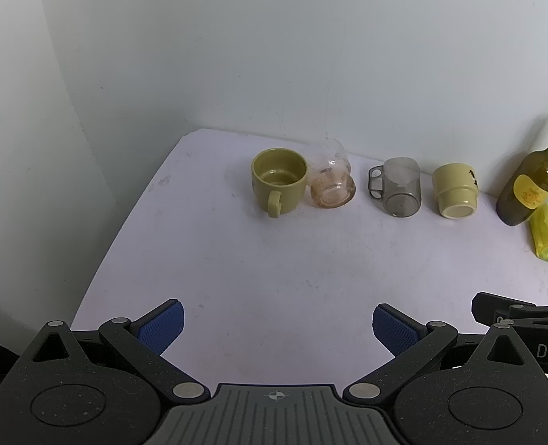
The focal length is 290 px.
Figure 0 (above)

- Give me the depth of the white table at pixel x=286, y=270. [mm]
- 446 millimeters from the camera.
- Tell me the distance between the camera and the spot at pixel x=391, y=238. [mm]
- Somewhere near 488 millimeters.
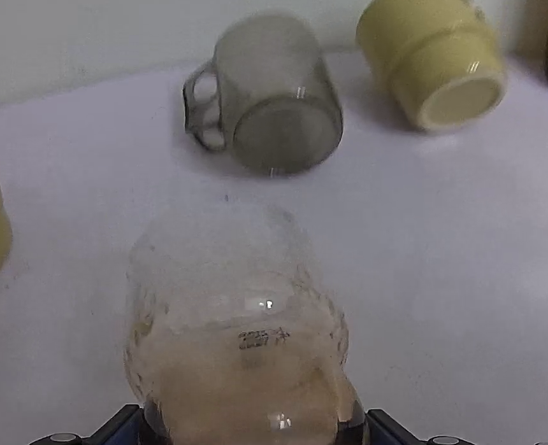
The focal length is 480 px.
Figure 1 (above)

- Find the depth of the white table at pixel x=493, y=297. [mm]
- It's roughly 267 millimeters from the lens.
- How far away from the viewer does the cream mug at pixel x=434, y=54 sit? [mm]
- Somewhere near 287 millimeters.
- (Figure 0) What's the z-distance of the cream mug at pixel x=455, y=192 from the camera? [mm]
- The camera is 463 millimeters from the cream mug at pixel x=455, y=192.
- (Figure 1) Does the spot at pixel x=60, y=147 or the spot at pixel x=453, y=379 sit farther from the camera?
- Looks like the spot at pixel x=60, y=147.
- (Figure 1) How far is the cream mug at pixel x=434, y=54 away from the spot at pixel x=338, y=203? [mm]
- About 121 millimeters.
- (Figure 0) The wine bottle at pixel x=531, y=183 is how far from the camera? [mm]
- Depth: 407 millimeters.
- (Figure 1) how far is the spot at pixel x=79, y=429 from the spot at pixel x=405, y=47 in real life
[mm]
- It's about 303 millimeters.
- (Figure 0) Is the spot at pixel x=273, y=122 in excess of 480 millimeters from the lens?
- Yep
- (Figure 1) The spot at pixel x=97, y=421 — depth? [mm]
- It's roughly 225 millimeters from the lens.
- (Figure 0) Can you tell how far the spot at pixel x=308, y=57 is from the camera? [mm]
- I'd say 470 millimeters.
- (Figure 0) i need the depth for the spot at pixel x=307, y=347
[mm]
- It's 374 millimeters away.
